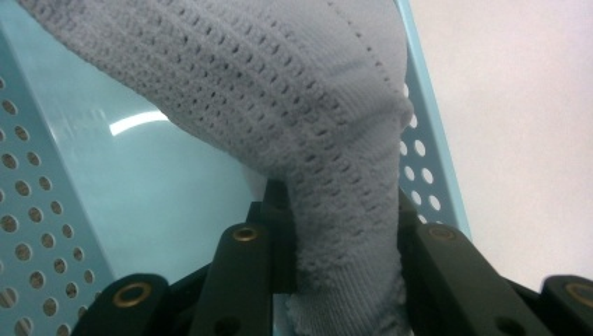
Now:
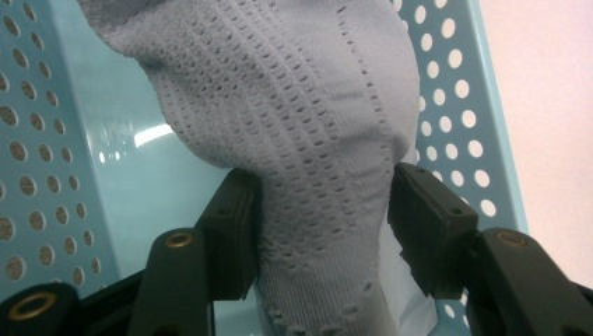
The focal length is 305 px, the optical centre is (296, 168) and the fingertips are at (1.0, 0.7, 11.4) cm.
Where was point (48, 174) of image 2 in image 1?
[15, 180]
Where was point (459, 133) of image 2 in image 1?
[406, 132]
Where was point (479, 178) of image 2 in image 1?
[425, 175]
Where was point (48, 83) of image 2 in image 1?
[3, 93]
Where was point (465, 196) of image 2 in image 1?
[417, 191]
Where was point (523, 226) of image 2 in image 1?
[463, 219]
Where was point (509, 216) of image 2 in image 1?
[450, 210]
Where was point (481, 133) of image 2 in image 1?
[422, 134]
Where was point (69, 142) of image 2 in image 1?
[35, 146]
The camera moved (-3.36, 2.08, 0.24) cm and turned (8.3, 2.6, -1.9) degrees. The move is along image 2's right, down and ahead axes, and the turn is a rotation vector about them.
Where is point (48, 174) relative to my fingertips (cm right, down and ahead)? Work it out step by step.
Same point in image 1: (15, 180)
Lens distortion: small
With the camera's turn undone = (15, 180) rotated by (-8.3, -2.6, 1.9) degrees = (-17, 216)
Parallax in x = -17 - 48 = -65 px
Pixels from centre = -17 - 296 = -313 px
Depth = (focal length × move right - pixels from centre × move ahead) / parallax = (305 × (-3.36) - (-313) × 0.24) / (-65) = (-1024.8 - (-75.12)) / (-65) = -949.68 / (-65) = 14.6 cm
Right of the camera ≈ -12.1 cm
Down from the camera ≈ 0.3 cm
Offset = (right, down, depth) - fingertips = (-12.1, 0.3, 14.6) - (1.0, 0.7, 11.4) = (-13.1, -0.4, 3.2) cm
Is that point where the fingertips would close? no
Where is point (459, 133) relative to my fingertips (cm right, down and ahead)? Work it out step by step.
Same point in image 1: (406, 132)
Lens distortion: small
With the camera's turn undone = (406, 132) rotated by (-8.3, -2.6, 1.9) degrees = (390, 180)
Parallax in x = 390 - 459 = -69 px
Pixels from centre = 390 - 296 = 94 px
Depth = (focal length × move right - pixels from centre × move ahead) / parallax = (305 × (-3.36) - 94 × 0.24) / (-69) = (-1024.8 - 22.56) / (-69) = -1047.36 / (-69) = 15.2 cm
Right of the camera = (x - centre x) × depth / focal length = (459 - 296) × 15.2 / 305 = 8.1 cm
Down from the camera = (y - centre y) × depth / focal length = (133 - 168) × 15.2 / 305 = -1.7 cm
Offset = (right, down, depth) - fingertips = (8.1, -1.7, 15.2) - (1.0, 0.7, 11.4) = (7.1, -2.4, 3.8) cm
Is that point where the fingertips would close? no
